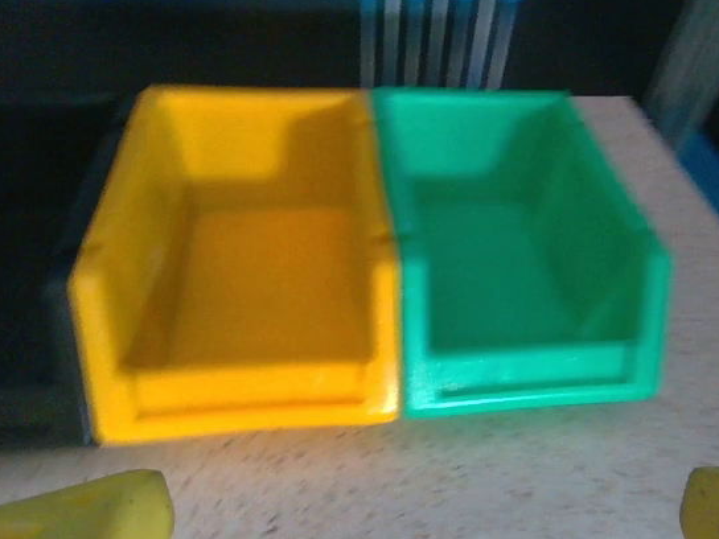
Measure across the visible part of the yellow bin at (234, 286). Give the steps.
Physical size ~ 12.1 cm
Opposite edges: (74, 270), (394, 245)
Size in the image = sqrt((394 - 74)**2 + (270 - 245)**2) = 321 px
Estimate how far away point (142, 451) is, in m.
0.232
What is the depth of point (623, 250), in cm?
24.6
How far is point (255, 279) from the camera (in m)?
0.299
